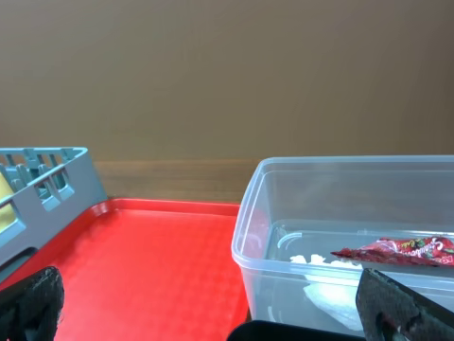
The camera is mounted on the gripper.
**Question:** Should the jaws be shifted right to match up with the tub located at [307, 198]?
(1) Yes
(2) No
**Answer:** 1

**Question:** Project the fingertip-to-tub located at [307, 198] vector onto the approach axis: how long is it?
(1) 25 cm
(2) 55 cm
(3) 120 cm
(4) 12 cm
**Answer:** 1

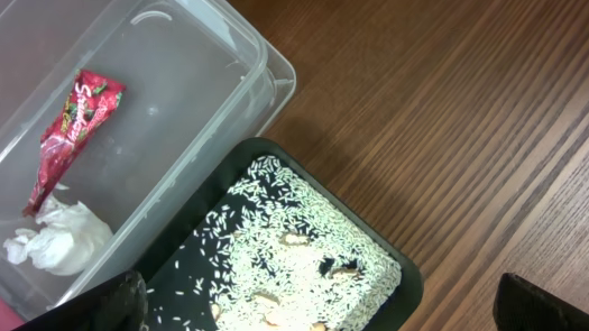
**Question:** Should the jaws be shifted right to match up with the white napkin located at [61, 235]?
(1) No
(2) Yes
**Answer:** 1

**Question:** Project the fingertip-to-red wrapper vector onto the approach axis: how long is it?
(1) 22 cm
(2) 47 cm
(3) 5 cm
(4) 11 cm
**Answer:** 1

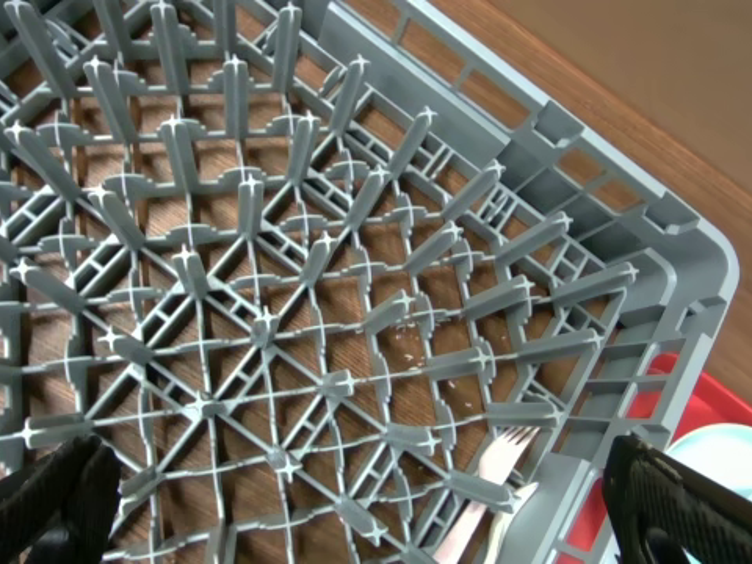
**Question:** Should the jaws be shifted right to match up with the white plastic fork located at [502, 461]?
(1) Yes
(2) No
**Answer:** 1

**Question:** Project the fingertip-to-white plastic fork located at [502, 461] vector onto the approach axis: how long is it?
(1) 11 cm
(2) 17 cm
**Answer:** 2

